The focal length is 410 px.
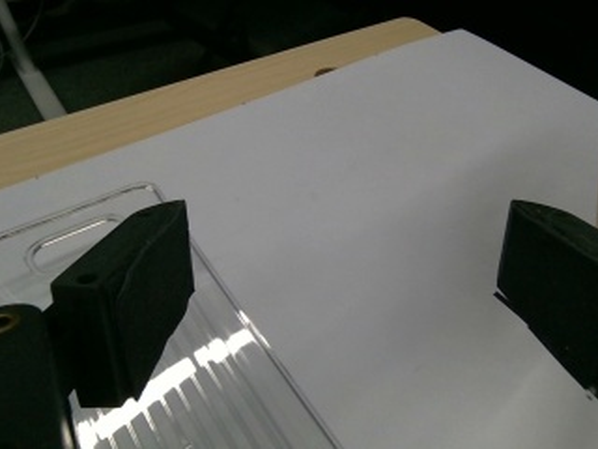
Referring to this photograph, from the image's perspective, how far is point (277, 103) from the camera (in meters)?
0.430

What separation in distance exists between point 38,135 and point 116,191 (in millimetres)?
132

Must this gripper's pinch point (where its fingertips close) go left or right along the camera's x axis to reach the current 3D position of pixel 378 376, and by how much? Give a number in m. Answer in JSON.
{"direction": "right", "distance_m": 0.035}

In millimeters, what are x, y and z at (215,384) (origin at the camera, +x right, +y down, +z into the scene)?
(-49, 95, 245)

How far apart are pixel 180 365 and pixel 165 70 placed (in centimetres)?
155.9

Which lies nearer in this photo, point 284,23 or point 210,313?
point 210,313

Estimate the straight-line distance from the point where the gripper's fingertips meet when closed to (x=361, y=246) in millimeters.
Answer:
213

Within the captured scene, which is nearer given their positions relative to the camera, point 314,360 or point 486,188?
point 314,360

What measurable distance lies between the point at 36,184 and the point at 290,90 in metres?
0.258

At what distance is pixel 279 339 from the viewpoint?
0.267 m

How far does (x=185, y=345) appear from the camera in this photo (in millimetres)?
258

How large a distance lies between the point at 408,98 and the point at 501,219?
186 millimetres

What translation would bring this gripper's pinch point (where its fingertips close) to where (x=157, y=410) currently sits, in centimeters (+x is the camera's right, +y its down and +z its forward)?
(-9.5, 10.3, 12.2)

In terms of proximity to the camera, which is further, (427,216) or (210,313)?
(427,216)

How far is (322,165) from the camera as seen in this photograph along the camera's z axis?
37.7 cm

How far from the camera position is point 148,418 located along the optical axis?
0.754ft

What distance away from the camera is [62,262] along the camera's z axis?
289mm

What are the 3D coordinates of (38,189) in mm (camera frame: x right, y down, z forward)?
(-205, -27, 330)

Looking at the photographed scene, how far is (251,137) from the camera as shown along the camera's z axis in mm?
394

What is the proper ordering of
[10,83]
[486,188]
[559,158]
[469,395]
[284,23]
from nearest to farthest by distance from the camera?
[469,395], [486,188], [559,158], [284,23], [10,83]

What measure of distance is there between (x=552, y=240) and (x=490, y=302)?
0.241 meters

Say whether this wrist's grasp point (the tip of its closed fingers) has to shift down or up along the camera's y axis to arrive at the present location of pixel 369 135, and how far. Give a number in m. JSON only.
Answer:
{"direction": "up", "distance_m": 0.092}

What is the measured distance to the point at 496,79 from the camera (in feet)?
1.664

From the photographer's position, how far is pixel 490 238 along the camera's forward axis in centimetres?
33.7

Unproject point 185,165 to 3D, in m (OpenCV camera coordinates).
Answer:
(-0.099, -0.052, 0.361)

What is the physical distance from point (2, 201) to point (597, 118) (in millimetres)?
617

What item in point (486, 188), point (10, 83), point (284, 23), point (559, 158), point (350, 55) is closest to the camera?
point (486, 188)
